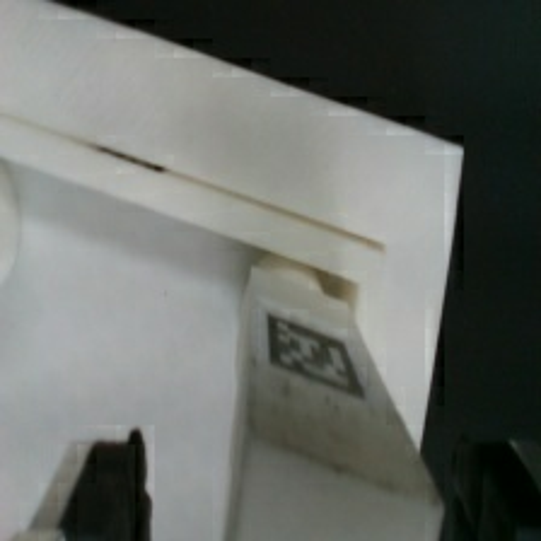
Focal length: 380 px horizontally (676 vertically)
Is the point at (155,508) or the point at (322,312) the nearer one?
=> The point at (322,312).
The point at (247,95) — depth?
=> Around 10.9 cm.
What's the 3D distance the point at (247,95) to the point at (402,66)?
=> Around 6.1 cm.
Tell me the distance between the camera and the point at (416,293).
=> Around 11.7 cm.
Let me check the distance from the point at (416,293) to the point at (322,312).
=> Around 3.3 cm.
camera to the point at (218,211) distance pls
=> Around 11.2 cm.
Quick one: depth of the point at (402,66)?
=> Around 13.7 cm.
